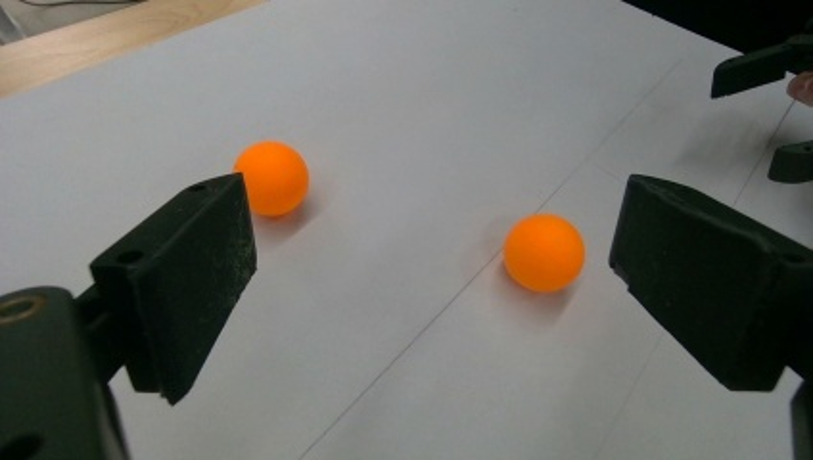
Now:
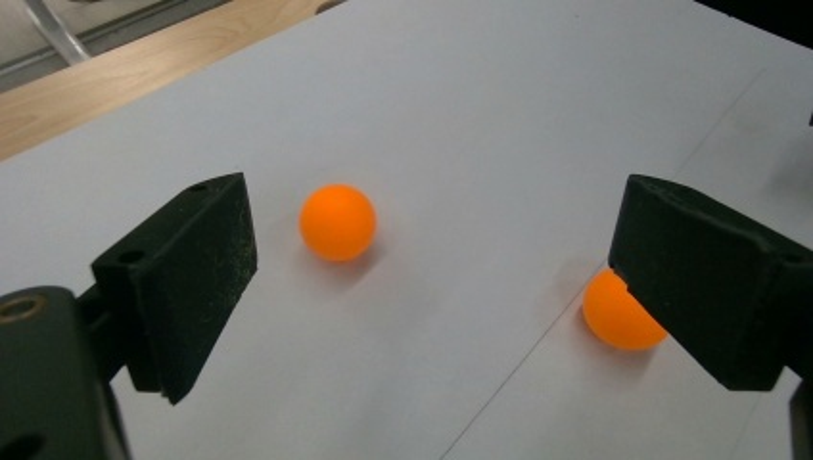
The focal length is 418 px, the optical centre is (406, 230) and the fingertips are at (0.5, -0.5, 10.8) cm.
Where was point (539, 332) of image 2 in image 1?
[463, 281]
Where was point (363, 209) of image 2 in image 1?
[296, 167]
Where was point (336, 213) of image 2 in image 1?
[269, 170]
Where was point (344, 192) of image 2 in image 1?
[277, 149]
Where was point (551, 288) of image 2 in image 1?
[476, 243]
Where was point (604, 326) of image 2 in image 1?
[525, 274]
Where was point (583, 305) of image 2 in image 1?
[505, 256]
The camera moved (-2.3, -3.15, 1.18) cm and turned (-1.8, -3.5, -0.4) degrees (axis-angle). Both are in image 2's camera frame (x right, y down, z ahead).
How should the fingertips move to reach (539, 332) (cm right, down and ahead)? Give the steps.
In image 1: (463, 281)
Lens distortion: small
Without the rotation = (463, 281) rotated by (1.8, 3.5, 0.4) degrees = (489, 269)
Parallax in y = 269 - 332 = -63 px
Pixels from centre = 269 - 230 = 39 px
Depth = (focal length · move down - pixels from centre · move ahead) / parallax = (418 · (-3.15) - 39 · 1.18) / (-63) = (-1316.7 - 46.02) / (-63) = -1362.72 / (-63) = 21.6 cm
Right of the camera = (x - centre x) · depth / focal length = (539 - 406) · 21.6 / 418 = 6.9 cm
Down from the camera = (y - centre y) · depth / focal length = (332 - 230) · 21.6 / 418 = 5.3 cm
From the fingertips = (right, down, depth) - fingertips = (6.9, 5.3, 21.6) - (0.5, -0.5, 10.8) = (6.4, 5.8, 10.8) cm
Would closing now pinch that exact spot? no
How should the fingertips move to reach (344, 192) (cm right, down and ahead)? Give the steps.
In image 1: (277, 149)
Lens distortion: small
Without the rotation = (277, 149) rotated by (1.8, 3.5, 0.4) degrees = (304, 136)
Parallax in y = 136 - 192 = -56 px
Pixels from centre = 136 - 230 = -94 px
Depth = (focal length · move down - pixels from centre · move ahead) / parallax = (418 · (-3.15) - (-94) · 1.18) / (-56) = (-1316.7 - (-110.92)) / (-56) = -1205.78 / (-56) = 21.5 cm
Right of the camera = (x - centre x) · depth / focal length = (344 - 406) · 21.5 / 418 = -3.2 cm
Down from the camera = (y - centre y) · depth / focal length = (192 - 230) · 21.5 / 418 = -2.0 cm
From the fingertips = (right, down, depth) - fingertips = (-3.2, -2.0, 21.5) - (0.5, -0.5, 10.8) = (-3.7, -1.5, 10.7) cm
Would closing now pinch that exact spot? no
